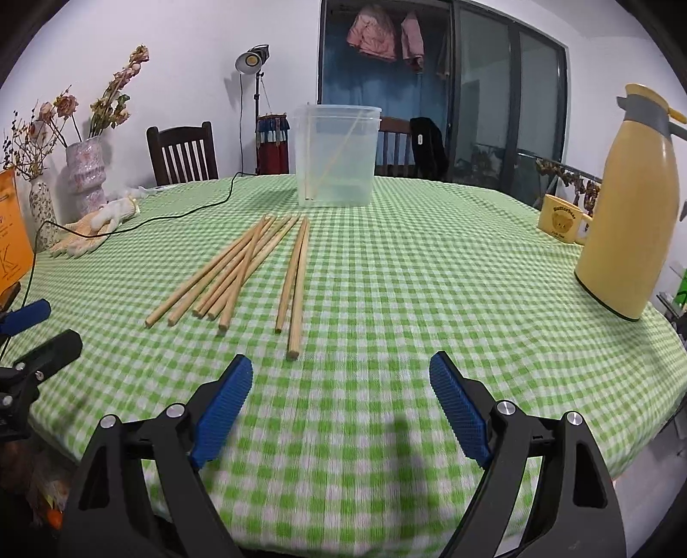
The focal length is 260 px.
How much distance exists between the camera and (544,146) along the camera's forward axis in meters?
1.689

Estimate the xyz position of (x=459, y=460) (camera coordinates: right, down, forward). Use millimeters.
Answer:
(60, 90, 103)

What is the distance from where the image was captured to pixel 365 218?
386 mm

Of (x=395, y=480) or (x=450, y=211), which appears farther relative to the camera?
(x=450, y=211)

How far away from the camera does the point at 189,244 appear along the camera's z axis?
12.27 inches

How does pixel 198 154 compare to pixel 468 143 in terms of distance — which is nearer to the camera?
pixel 198 154

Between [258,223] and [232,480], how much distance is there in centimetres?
30.6

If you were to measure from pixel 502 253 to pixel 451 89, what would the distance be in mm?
2182

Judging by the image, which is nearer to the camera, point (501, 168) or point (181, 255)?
point (181, 255)

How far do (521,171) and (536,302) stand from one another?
2463 millimetres

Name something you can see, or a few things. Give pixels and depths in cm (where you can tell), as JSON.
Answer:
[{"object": "yellow mug", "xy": [560, 219], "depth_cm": 37.1}, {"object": "yellow thermos", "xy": [636, 206]}]

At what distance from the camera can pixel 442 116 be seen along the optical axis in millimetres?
2536

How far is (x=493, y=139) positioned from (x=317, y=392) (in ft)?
8.247

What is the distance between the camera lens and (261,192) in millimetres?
546

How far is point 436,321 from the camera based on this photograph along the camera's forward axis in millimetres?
197

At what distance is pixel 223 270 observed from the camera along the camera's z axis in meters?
0.253

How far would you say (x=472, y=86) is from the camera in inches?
61.06

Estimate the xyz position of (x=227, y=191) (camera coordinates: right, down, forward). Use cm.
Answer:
(-27.1, -22.2, 56.7)
